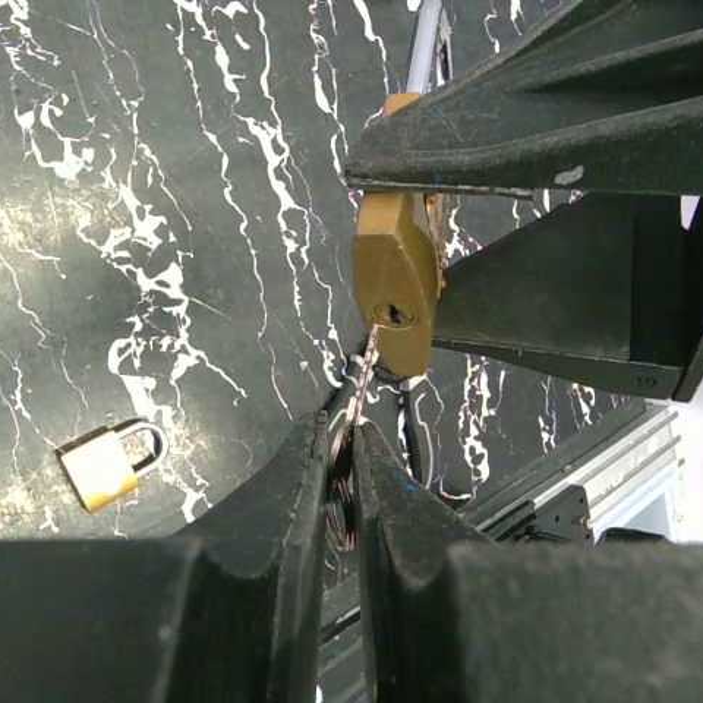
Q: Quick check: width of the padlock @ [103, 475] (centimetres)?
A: ~3.9 cm
